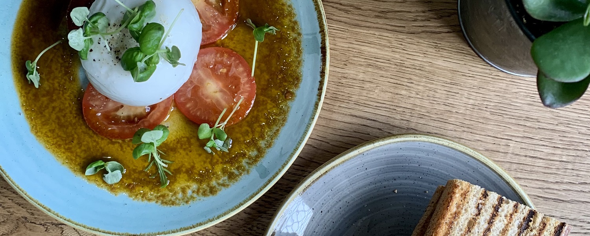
Please report the distance between the lens and the microgreen sprout at column 148, row 48. Use a full sentence. The z-distance from the camera to the microgreen sprout at column 148, row 48 is 0.298 m.
depth from camera for the green leaf garnish at column 153, row 150
Use a full sentence. The green leaf garnish at column 153, row 150 has a depth from the camera of 0.345 m.
what is distance of point column 270, row 201 to the camera
Use a full sentence. From the lens, point column 270, row 201 is about 0.382 m away.
